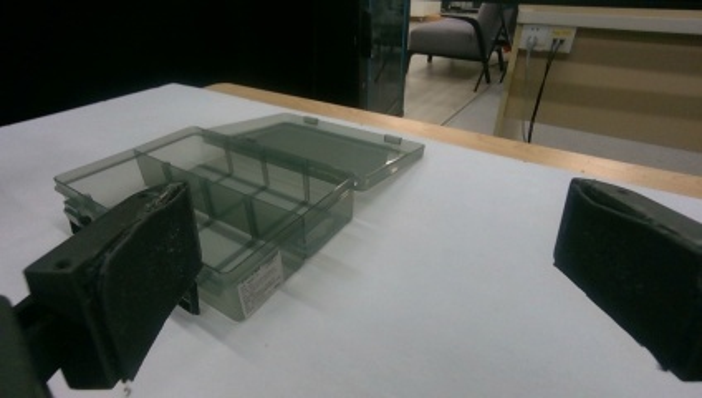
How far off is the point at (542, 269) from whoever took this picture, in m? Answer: around 0.238 m
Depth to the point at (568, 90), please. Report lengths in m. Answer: around 1.297 m
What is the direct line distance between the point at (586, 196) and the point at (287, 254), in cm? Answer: around 18.2 cm
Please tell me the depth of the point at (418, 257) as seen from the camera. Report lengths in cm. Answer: around 25.7 cm
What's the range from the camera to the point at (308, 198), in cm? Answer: around 31.6 cm
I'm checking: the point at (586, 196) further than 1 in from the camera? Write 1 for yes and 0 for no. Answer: 1
